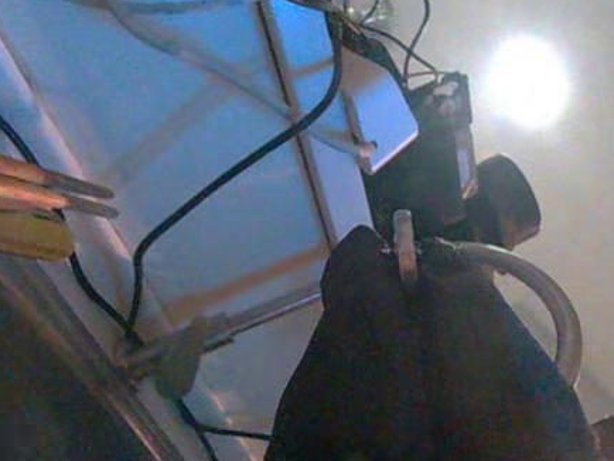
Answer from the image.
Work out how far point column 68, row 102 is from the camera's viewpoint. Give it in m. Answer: 0.392
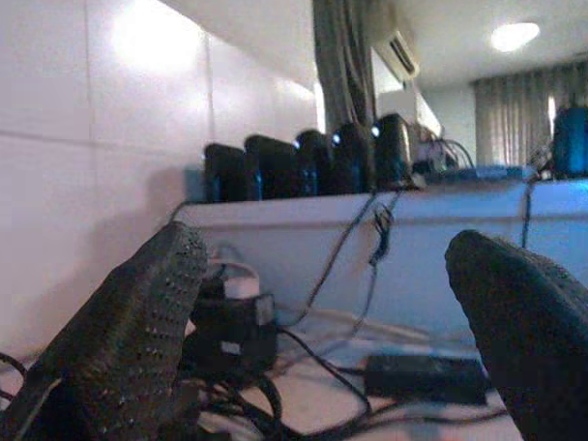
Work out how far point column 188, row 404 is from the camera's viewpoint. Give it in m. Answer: 0.335
